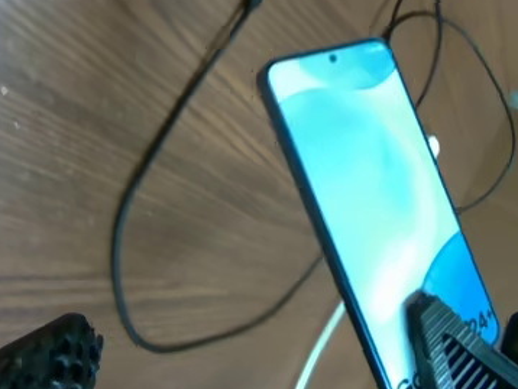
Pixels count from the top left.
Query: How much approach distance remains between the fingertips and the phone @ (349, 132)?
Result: 0.119 metres
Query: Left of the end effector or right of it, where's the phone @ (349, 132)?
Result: right
